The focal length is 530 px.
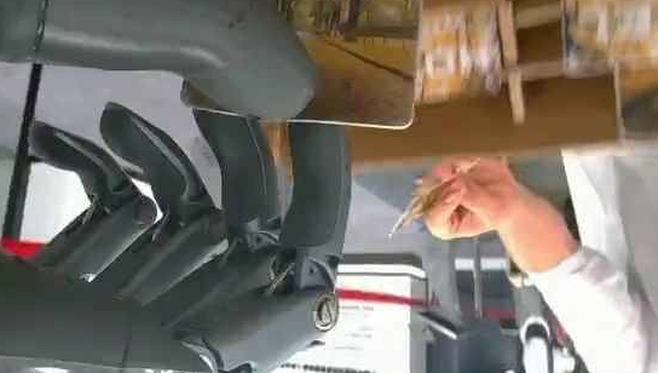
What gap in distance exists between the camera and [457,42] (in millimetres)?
170

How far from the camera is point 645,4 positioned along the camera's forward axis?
14.1cm

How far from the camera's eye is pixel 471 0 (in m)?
0.149

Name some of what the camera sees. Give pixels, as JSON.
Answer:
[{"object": "card", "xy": [333, 13]}]

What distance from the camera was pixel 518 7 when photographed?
154 mm

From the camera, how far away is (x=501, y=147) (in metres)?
0.190

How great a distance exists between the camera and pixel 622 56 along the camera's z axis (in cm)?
14.5

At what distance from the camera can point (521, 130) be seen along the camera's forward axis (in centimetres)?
18.9

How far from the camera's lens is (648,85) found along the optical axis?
6.13 inches
